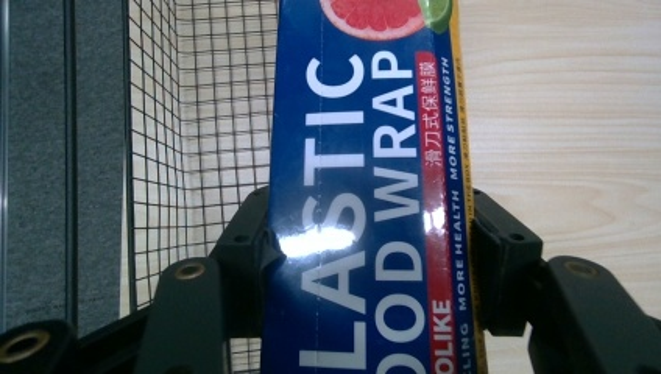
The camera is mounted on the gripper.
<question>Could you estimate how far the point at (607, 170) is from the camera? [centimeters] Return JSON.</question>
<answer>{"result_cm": 26.3}</answer>
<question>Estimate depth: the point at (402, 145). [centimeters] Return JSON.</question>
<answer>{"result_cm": 8.2}</answer>
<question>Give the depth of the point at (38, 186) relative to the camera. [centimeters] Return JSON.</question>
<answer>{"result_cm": 86.0}</answer>
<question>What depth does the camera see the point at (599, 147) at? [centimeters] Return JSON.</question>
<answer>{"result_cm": 26.5}</answer>
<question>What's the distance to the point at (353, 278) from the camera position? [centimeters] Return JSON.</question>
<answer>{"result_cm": 7.8}</answer>
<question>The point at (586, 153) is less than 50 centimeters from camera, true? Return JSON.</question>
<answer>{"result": true}</answer>
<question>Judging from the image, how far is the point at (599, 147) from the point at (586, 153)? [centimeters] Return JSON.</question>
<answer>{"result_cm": 1.2}</answer>
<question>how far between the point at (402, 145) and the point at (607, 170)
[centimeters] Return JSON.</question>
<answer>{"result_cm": 26.9}</answer>
